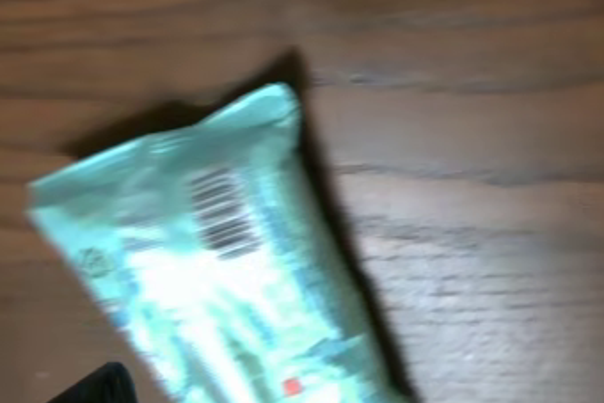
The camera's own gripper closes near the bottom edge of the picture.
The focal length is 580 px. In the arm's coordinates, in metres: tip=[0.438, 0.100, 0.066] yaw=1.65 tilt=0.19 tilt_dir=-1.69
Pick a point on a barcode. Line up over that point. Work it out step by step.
Barcode: at (226, 233)
Going straight down, the gripper lands at: (407, 210)
Offset right in the image ~ -0.043 m
Offset up in the image ~ 0.001 m
Image right, in the arm's axes = (cos(yaw), sin(yaw)) = (cos(1.65), sin(1.65)) = (-0.079, 0.997)
Image up, in the arm's axes = (-sin(yaw), cos(yaw)) = (-0.997, -0.079)
Move = offset right * image right + offset up * image up = -0.043 * (-0.079, 0.997) + 0.001 * (-0.997, -0.079) = (0.002, -0.043) m
New position = tip + move = (0.438, 0.100) + (0.002, -0.043) = (0.440, 0.057) m
Distance to move = sqrt(0.002**2 + (-0.043)**2) = 0.043 m
Lined up to begin with (within 0.02 m)? 0.043 >= 0.02, so no
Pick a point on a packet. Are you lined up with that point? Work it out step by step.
Packet: at (178, 217)
Going straight down, the gripper lands at: (407, 210)
Offset right in the image ~ -0.056 m
Offset up in the image ~ 0.005 m
Image right, in the arm's axes = (cos(yaw), sin(yaw)) = (cos(1.65), sin(1.65)) = (-0.079, 0.997)
Image up, in the arm's axes = (-sin(yaw), cos(yaw)) = (-0.997, -0.079)
Move = offset right * image right + offset up * image up = -0.056 * (-0.079, 0.997) + 0.005 * (-0.997, -0.079) = (-0.001, -0.056) m
New position = tip + move = (0.438, 0.100) + (-0.001, -0.056) = (0.437, 0.044) m
Distance to move = sqrt((-0.001)**2 + (-0.056)**2) = 0.056 m
Lined up (within 0.02 m)? 0.056 >= 0.02, so no
